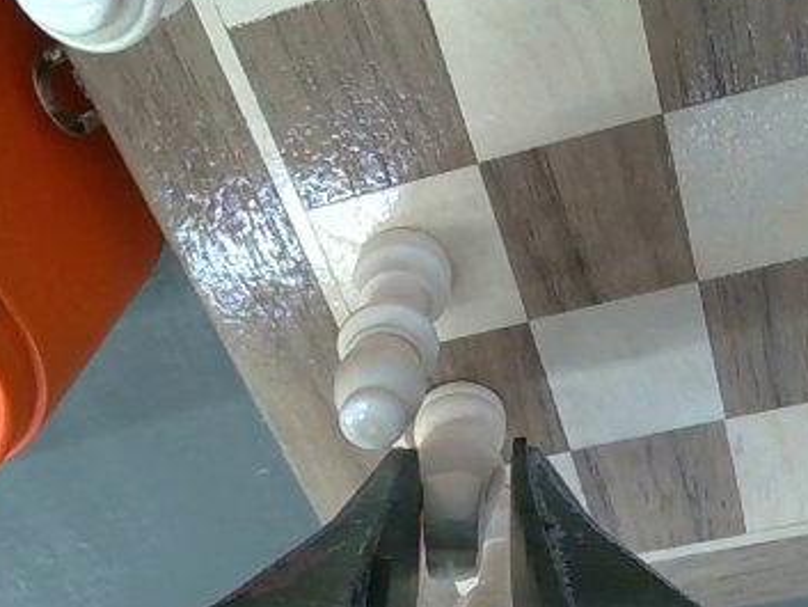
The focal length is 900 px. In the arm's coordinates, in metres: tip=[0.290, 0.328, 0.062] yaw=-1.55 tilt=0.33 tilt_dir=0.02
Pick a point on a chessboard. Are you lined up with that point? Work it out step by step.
Chessboard: pixel (793, 104)
Spot straight below the gripper: (467, 461)
Offset right in the image ≈ 0.049 m
Offset up in the image ≈ 0.055 m
Image right, in the arm's axes = (cos(yaw), sin(yaw)) = (cos(-1.55), sin(-1.55)) = (0.021, -1.000)
Image up, in the arm's axes = (-sin(yaw), cos(yaw)) = (1.000, 0.021)
Move = offset right × image right + offset up × image up = 0.049 × (0.021, -1.000) + 0.055 × (1.000, 0.021) = (0.056, -0.048) m
Goal = tip + move = (0.290, 0.328) + (0.056, -0.048) = (0.346, 0.280) m
Length of the move = √(0.056² + (-0.048)²) = 0.074 m
Lined up (within 0.02 m)? 0.074 ≥ 0.02, so no
